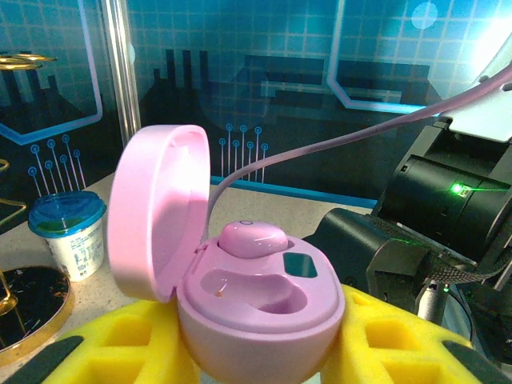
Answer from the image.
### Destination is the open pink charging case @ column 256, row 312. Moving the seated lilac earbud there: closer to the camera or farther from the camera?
closer

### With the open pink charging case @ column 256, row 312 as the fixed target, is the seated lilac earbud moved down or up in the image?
down

